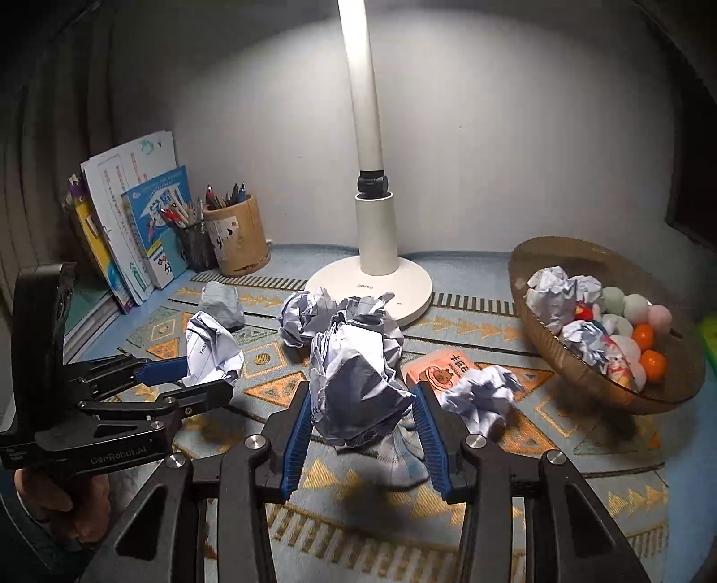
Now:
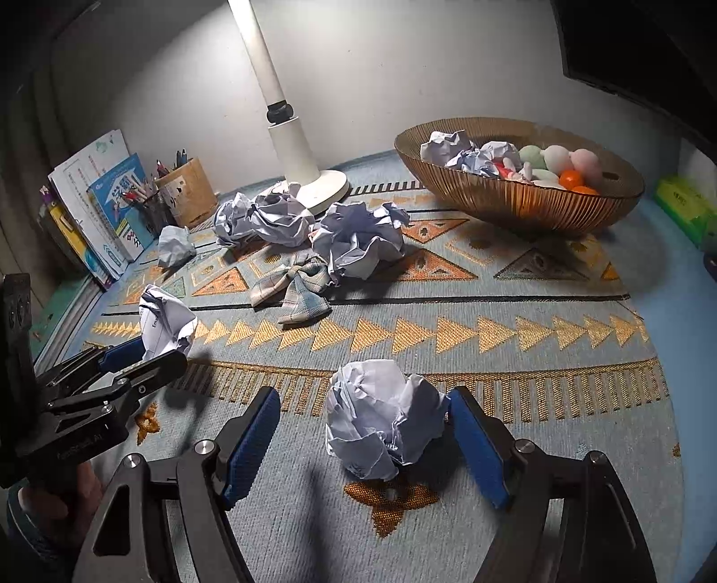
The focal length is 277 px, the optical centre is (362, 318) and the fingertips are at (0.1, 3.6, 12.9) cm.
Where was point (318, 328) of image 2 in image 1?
[417, 496]
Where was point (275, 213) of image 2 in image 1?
[367, 331]
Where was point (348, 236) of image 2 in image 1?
[469, 411]
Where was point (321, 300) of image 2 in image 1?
[422, 467]
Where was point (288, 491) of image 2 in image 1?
out of view
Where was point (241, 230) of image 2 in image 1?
[314, 328]
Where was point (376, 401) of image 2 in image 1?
out of view
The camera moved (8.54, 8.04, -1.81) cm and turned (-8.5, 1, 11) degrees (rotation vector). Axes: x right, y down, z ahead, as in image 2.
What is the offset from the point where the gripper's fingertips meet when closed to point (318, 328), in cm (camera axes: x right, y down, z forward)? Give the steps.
Same point in image 1: (417, 496)
Lens distortion: too large to triangulate
Depth by eye ~ 19.3 cm
Right of the camera = (x - centre x) * depth / focal length = (318 - 362) * 19.3 / 277 = -3.1 cm
Down from the camera = (y - centre y) * depth / focal length = (328 - 318) * 19.3 / 277 = 0.7 cm
Offset = (right, down, depth) - fingertips = (-3.1, 0.7, 19.3) - (0.1, 3.6, 12.9) = (-3.2, -2.9, 6.4) cm
Between the fingers? no
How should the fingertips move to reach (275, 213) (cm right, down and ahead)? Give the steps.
Same point in image 1: (367, 331)
Lens distortion: too large to triangulate
Depth by eye ~ 24.8 cm
Right of the camera ~ -8.4 cm
Down from the camera ~ -10.3 cm
Offset = (right, down, depth) - fingertips = (-8.4, -10.3, 24.8) - (0.1, 3.6, 12.9) = (-8.5, -13.9, 11.9) cm
Between the fingers? no
